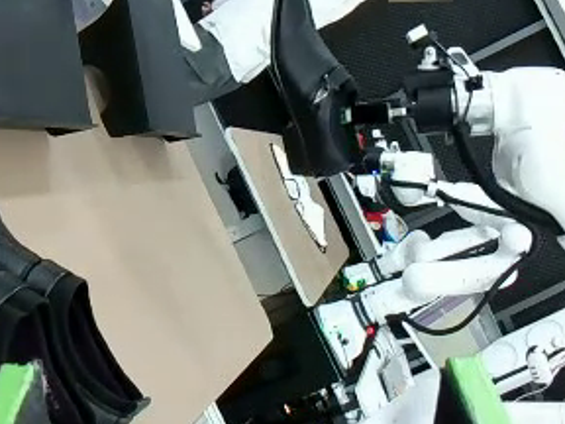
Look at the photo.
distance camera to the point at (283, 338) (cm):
207.8
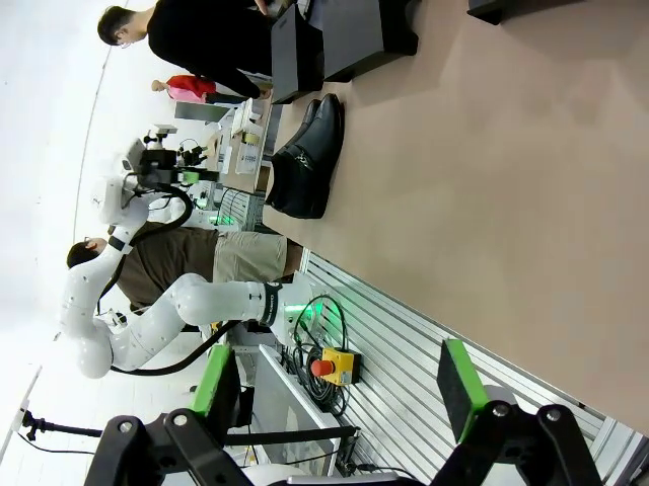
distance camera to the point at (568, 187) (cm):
28.7
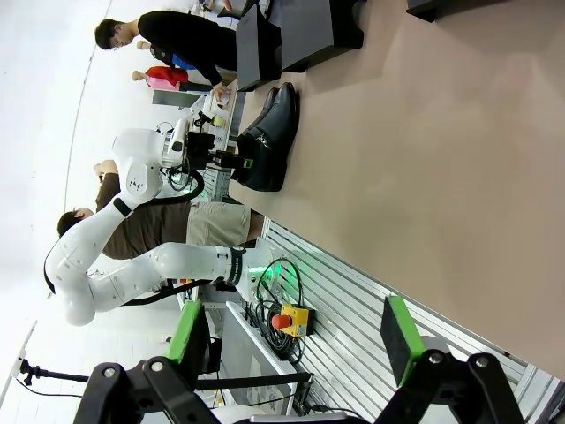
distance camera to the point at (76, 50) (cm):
383.4
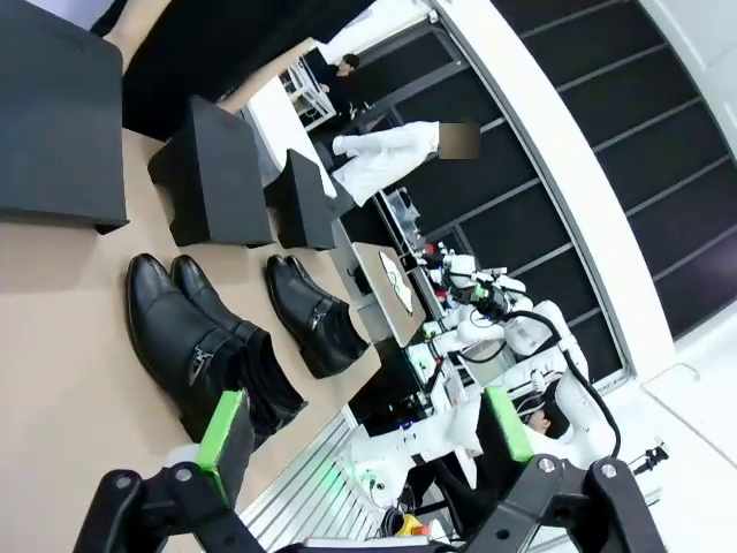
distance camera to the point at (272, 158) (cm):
130.8
